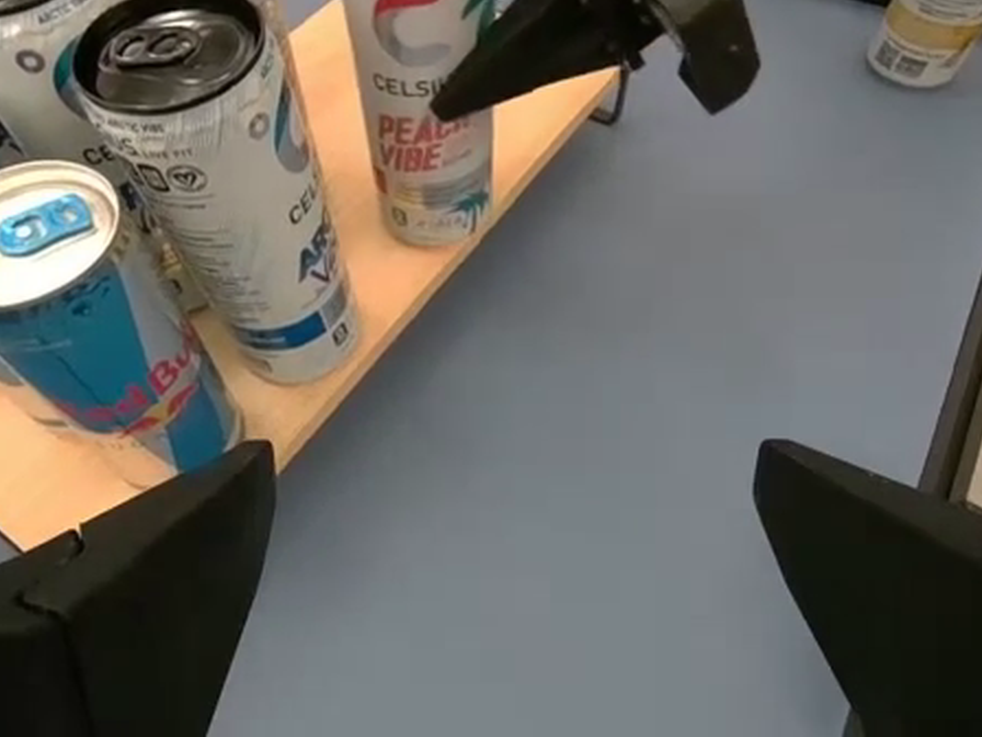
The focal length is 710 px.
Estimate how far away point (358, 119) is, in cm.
39.5
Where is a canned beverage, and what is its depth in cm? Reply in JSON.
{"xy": [178, 60], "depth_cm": 18.6}
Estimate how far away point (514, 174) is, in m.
0.379
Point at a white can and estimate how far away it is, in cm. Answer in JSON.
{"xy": [915, 42], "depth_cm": 45.9}
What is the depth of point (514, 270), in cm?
40.5
